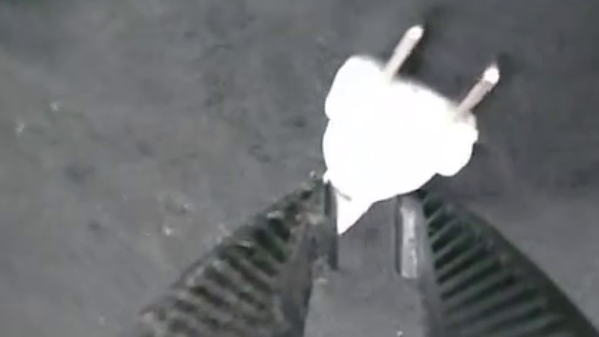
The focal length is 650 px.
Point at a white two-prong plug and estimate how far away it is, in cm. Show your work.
Position in the image: (396, 134)
Edges: (370, 57), (432, 176)
Apparent size = sqrt((432 - 370)^2 + (176 - 57)^2) = 134 px
Physical size ≈ 2.4 cm
Depth = focal length * physical size / apparent size = 650 * 2.4 / 134 = 11.6 cm
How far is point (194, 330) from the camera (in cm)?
8.9
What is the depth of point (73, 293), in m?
0.162
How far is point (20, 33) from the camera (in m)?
0.111
